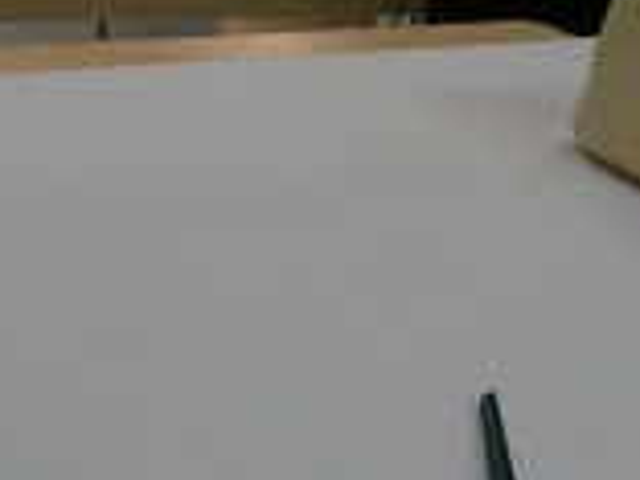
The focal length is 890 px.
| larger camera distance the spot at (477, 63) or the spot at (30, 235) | spot at (477, 63) |
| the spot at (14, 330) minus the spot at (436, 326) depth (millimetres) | -53 |
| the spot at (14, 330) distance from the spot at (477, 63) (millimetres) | 423 |
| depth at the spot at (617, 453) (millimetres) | 274 |
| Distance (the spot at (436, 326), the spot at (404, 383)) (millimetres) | 38 |
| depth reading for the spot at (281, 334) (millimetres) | 291 |
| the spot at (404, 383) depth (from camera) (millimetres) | 282 |
